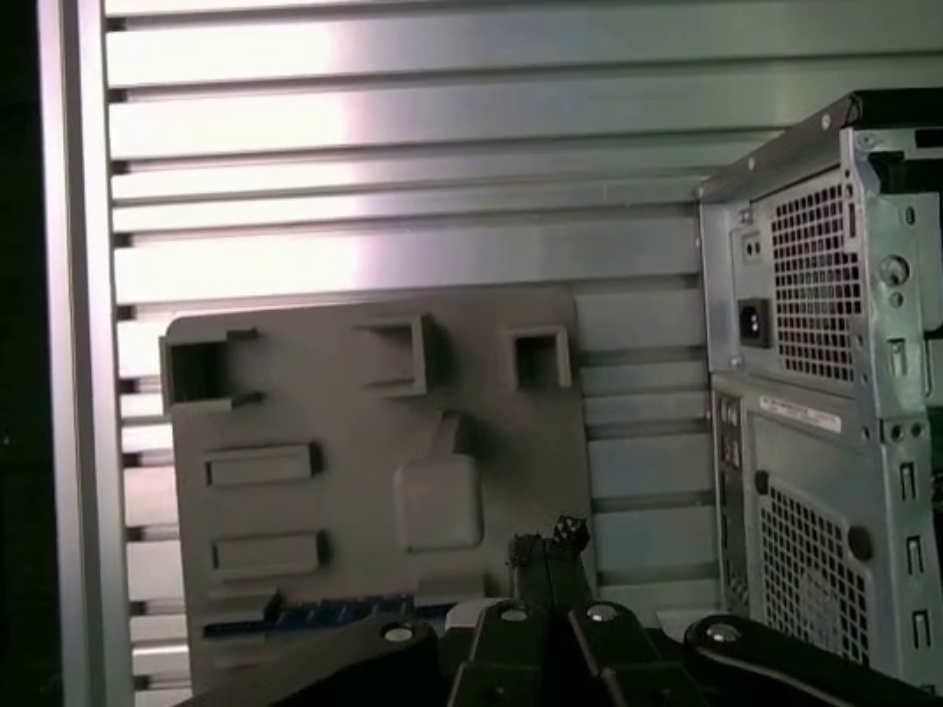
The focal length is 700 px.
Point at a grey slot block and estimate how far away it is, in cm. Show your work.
Pixel: (275, 465)
Edge pixels: (206, 470), (311, 462)
Apparent size = sqrt((311 - 206)^2 + (470 - 462)^2) = 105 px
Physical size ≈ 5.5 cm
Depth = focal length * physical size / apparent size = 700 * 5.5 / 105 = 36.7 cm
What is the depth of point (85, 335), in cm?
37.5
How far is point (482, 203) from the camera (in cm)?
38.2
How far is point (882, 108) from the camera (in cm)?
21.4
